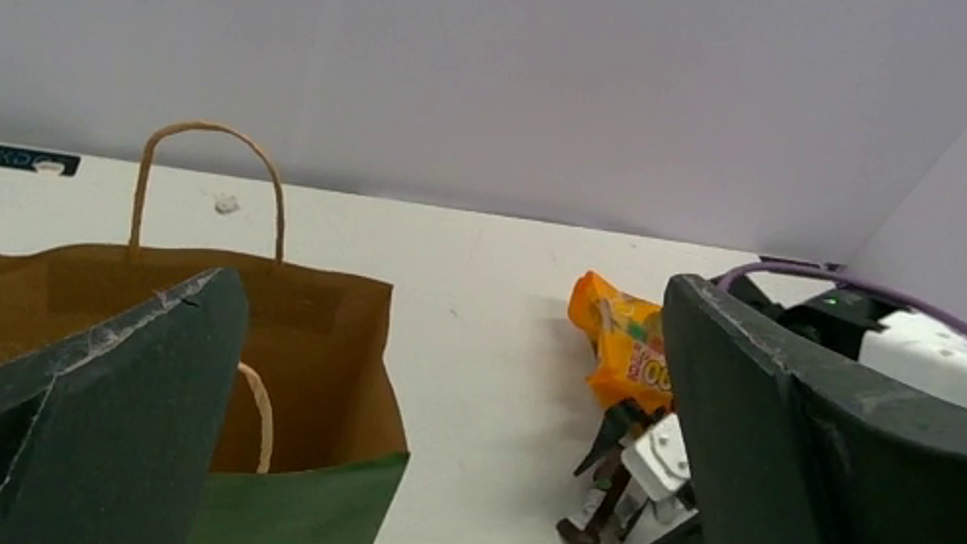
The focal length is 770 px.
The dark green paper bag near (280, 543) lies roughly 28.3 cm from the fingertips.
